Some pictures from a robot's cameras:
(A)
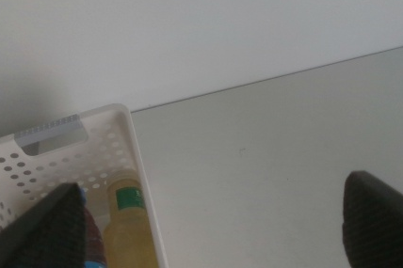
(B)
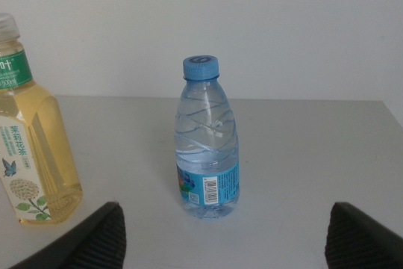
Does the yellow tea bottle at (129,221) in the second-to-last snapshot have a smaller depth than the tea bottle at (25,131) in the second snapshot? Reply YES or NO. NO.
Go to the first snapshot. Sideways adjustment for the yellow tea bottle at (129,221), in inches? left: 3.5
